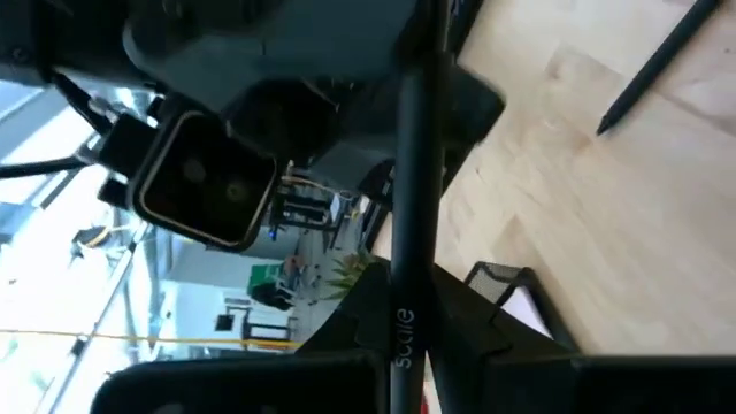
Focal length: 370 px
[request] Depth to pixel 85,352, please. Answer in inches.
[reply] Seen from the camera, pixel 85,352 lies at a depth of 146.8 in.
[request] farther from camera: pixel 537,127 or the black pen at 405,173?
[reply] Of pixel 537,127 and the black pen at 405,173, the one farther from the camera is pixel 537,127.
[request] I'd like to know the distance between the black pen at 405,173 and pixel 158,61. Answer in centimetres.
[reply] The Euclidean distance from the black pen at 405,173 to pixel 158,61 measures 7.3 cm.
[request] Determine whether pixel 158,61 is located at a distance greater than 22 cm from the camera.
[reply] nope
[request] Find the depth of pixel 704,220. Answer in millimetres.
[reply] Pixel 704,220 has a depth from the camera of 196 mm.
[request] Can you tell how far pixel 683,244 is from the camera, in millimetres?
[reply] Relative to the camera, pixel 683,244 sits at a depth of 204 mm.
